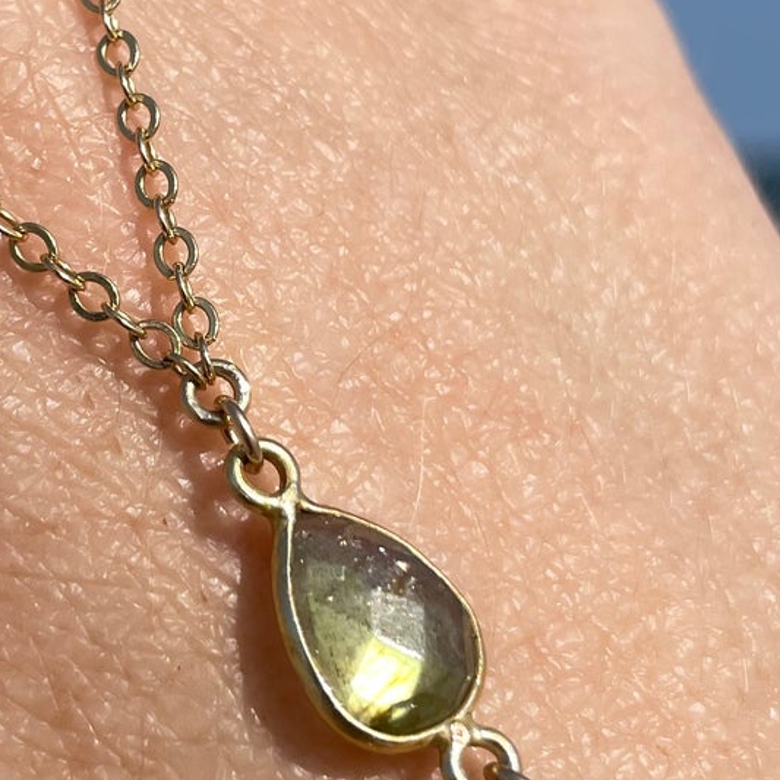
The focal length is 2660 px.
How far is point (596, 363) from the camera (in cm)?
15.6
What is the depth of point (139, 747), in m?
0.13
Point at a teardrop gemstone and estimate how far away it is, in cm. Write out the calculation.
Location: (372, 628)
Edge pixels: (290, 504), (444, 728)
Span in the image = √((444 − 290)² + (728 − 504)²) = 272 px
Actual span ≈ 1.4 cm
Depth = focal length × actual span / span in the image = 2660 × 1.4 / 272 = 13.7 cm
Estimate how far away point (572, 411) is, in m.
0.15
